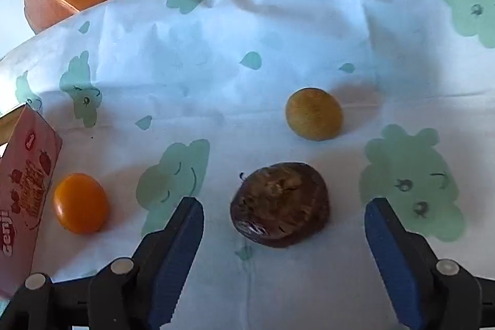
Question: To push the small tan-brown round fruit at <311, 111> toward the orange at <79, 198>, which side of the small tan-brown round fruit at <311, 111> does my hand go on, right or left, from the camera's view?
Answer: right

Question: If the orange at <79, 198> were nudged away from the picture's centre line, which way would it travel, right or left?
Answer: left

